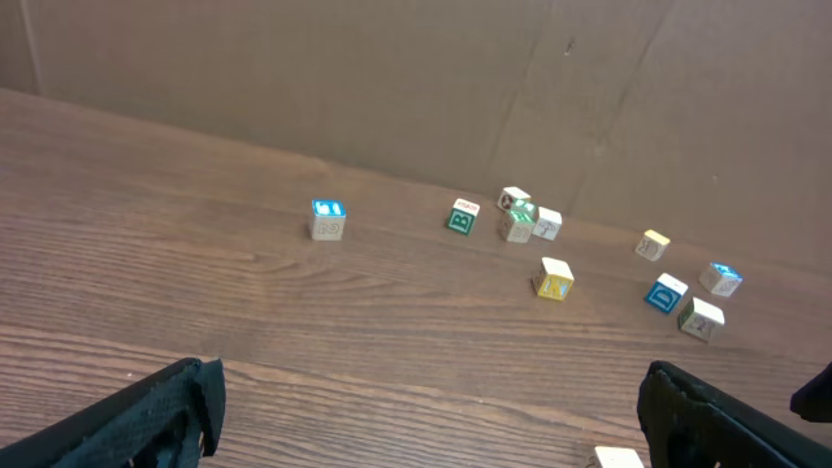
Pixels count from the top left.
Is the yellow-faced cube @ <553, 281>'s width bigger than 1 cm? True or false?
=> True
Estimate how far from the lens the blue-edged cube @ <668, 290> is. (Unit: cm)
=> ~47.4 cm
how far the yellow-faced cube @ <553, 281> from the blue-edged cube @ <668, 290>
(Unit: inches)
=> ~5.9 in
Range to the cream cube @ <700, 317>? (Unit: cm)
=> ~44.3 cm
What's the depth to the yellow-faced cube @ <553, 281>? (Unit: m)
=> ~0.436 m
